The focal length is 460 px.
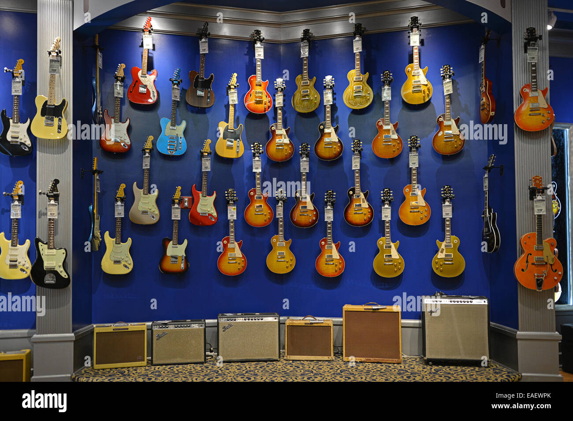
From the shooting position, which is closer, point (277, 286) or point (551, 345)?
point (551, 345)

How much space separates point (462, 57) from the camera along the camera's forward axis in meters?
4.20

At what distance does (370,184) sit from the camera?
4.29m

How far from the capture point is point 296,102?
4359 mm

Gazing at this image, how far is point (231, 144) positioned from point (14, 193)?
1.88m

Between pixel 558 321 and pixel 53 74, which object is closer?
pixel 53 74

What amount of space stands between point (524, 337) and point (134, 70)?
158 inches

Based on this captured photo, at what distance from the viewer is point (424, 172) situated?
4227 mm

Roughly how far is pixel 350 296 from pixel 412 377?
0.99 meters

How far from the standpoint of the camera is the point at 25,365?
3.51m

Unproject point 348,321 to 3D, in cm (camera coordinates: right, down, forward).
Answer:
(54, 96, 393)

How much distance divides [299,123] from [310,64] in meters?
0.58

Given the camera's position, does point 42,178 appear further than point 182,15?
No

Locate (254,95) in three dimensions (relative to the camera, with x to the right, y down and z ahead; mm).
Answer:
(-304, -1095, 4328)

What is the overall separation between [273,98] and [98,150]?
5.57 feet

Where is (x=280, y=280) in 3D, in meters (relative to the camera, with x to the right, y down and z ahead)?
(-0.06, 0.67, 4.36)

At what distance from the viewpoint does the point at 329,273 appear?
4.22 meters

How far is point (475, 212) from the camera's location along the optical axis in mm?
4121

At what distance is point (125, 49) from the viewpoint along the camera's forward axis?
4238 millimetres

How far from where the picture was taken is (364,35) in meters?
4.36

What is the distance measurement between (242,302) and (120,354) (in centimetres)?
115
